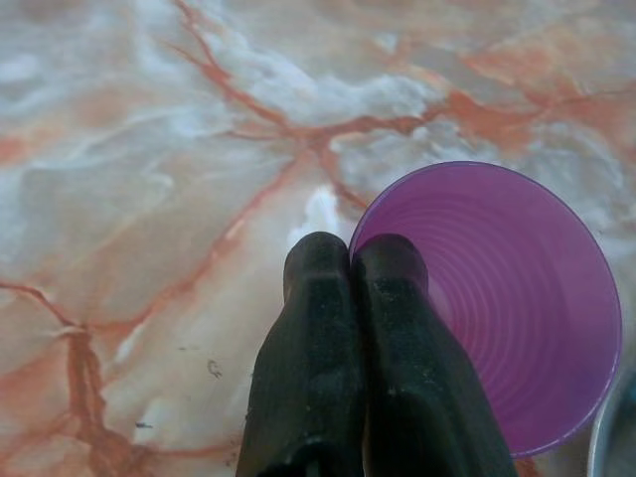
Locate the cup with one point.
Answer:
[507,318]

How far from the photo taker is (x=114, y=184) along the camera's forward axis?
0.20m

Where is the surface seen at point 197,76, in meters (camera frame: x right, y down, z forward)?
(-0.076, -0.099, 0.245)

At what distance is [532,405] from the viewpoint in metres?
0.11

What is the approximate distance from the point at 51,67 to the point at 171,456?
225mm

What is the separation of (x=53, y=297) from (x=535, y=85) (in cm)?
31.7

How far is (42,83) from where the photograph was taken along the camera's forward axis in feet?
0.74

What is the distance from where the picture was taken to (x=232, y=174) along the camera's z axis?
0.690 ft

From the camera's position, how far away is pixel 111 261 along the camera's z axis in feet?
0.59

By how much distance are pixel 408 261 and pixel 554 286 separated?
6.0 centimetres

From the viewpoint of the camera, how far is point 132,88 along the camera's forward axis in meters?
0.23

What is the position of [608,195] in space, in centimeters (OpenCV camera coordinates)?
(17.1, -2.6, 23.9)

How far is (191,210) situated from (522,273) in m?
0.15

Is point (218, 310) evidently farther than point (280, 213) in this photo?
No

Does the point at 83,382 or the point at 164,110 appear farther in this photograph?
the point at 164,110

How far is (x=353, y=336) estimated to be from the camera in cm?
6.5

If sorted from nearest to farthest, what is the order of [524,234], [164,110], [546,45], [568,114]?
1. [524,234]
2. [164,110]
3. [568,114]
4. [546,45]

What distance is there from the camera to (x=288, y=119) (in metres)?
0.23
